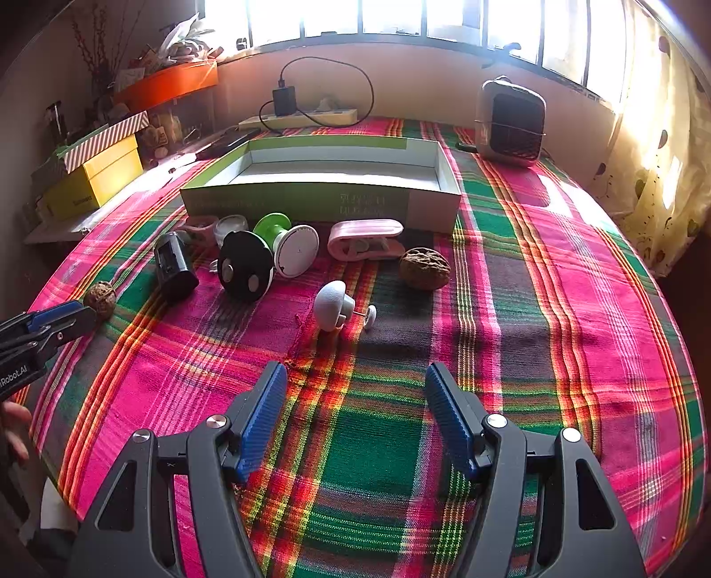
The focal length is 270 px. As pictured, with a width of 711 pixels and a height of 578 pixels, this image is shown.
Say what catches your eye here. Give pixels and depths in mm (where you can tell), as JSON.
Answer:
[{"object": "black disc", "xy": [247, 271], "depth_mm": 151}, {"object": "open green tray box", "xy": [320, 195], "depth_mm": 195}, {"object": "curtain", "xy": [657, 169]}, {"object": "small heater", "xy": [510, 122], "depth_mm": 286}, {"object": "black box", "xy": [174, 266], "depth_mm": 152}, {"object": "white mushroom-shaped knob", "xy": [333, 305], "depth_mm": 128}]

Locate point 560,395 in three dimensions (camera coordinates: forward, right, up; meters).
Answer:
(0.108, 0.110, -0.052)

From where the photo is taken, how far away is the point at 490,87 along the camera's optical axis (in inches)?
10.51

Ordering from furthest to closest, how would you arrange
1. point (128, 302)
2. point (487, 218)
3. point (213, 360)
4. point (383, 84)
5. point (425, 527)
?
point (383, 84)
point (487, 218)
point (128, 302)
point (213, 360)
point (425, 527)

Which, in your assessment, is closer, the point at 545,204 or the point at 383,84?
the point at 545,204

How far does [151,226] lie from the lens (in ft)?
0.768

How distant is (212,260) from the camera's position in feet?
0.607

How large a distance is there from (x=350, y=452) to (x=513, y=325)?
0.370 ft

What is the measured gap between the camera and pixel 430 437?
10.4 centimetres

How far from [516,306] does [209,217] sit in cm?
23.8

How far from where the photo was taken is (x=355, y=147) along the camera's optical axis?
0.957ft

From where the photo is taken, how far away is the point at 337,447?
0.335 ft

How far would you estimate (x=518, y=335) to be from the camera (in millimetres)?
133

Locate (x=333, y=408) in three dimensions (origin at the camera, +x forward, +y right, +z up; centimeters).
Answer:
(11.3, -0.9, -4.8)

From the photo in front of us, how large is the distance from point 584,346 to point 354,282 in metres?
0.158

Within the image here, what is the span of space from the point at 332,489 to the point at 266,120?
2.016 feet

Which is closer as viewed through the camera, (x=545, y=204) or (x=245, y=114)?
(x=545, y=204)

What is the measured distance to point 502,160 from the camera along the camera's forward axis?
336 millimetres
